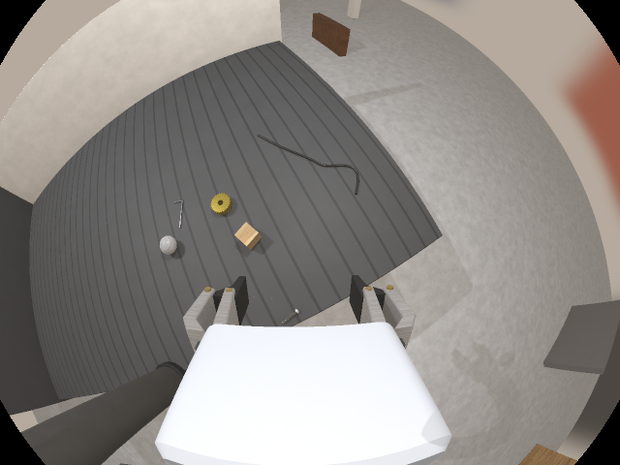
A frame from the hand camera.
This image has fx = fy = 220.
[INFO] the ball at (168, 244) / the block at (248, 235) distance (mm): 179
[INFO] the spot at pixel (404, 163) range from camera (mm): 1231
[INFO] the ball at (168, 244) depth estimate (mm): 386
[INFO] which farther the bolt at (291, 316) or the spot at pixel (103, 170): spot at pixel (103, 170)
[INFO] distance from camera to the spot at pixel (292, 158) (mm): 484
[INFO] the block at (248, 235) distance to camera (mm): 399
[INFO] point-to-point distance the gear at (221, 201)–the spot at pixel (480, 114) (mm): 2360
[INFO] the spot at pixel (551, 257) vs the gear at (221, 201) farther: spot at pixel (551, 257)
